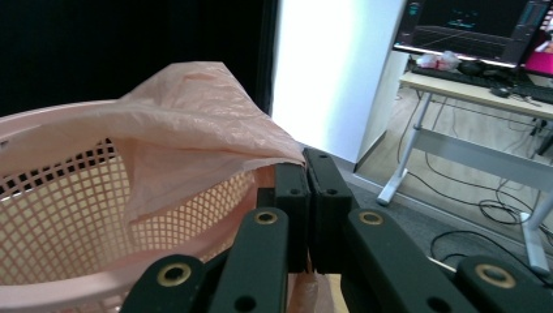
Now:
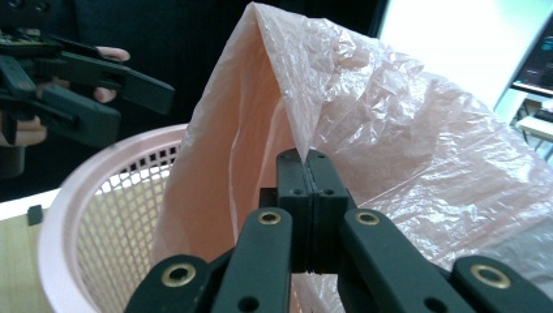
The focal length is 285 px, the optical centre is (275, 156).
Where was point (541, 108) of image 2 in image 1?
[417, 65]
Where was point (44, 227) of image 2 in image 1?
out of view
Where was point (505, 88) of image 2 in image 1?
[388, 50]
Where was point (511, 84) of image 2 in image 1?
[392, 46]
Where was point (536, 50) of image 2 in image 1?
[405, 15]
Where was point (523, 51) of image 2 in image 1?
[396, 17]
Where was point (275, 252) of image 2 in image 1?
on the gripper
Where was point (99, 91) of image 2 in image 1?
out of view
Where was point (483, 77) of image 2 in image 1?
[370, 43]
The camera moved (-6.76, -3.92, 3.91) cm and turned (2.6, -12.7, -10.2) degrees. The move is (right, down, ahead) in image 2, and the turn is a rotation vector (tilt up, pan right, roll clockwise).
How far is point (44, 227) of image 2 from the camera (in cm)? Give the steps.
In image 1: out of view, so can't triangulate
Depth ≈ 16.6 cm
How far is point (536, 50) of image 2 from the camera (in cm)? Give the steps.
In image 1: (405, 15)
Lens distortion: small
Corrected for the turn = (405, 15) rotated by (-2.6, 12.7, 10.2) degrees = (514, 45)
Parallax in x = 514 - 536 = -22 px
Pixels from centre = 514 - 275 = 239 px
Depth = (focal length · move right - pixels from centre · move ahead) / parallax = (285 · (-6.76) - 239 · 3.91) / (-22) = (-1926.6 - 934.49) / (-22) = -2861.09 / (-22) = 130.0 cm
